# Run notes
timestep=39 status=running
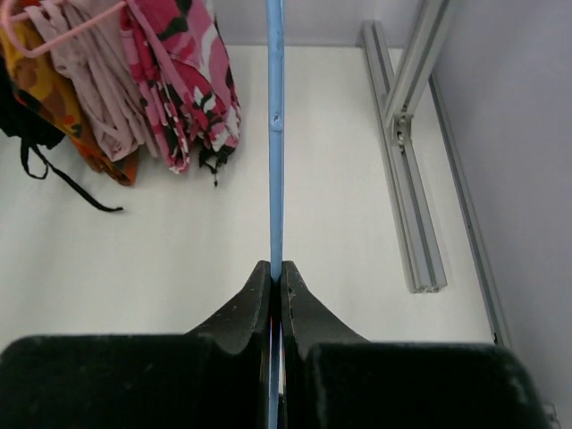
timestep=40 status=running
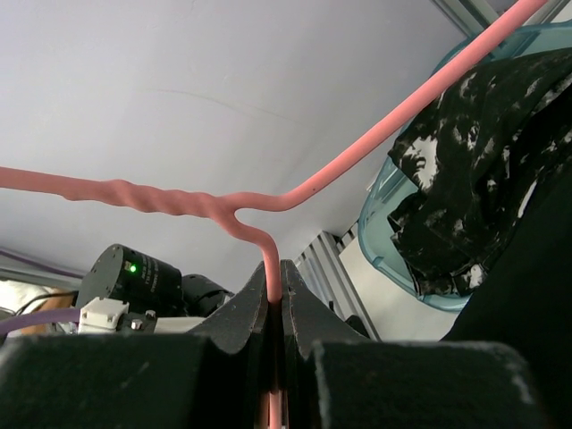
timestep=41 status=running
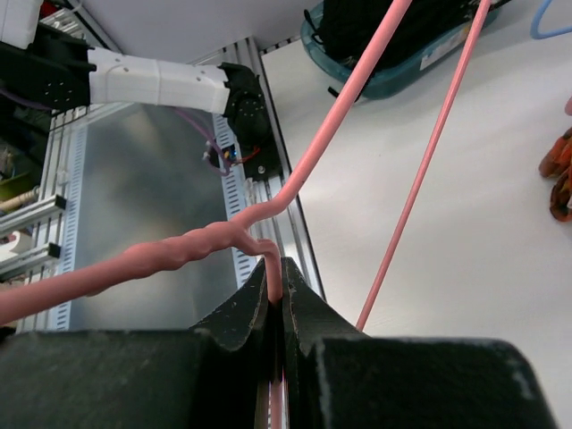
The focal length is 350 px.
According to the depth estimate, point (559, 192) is 42.8 centimeters from the camera.
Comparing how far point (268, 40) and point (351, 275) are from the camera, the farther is point (268, 40).
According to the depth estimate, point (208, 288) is 57.9 centimeters from the camera.
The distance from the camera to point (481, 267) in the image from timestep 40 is 39.1 centimeters.
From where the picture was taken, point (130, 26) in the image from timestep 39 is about 38.6 centimeters away.
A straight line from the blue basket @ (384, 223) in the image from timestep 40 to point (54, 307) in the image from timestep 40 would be 64.4 centimeters long.
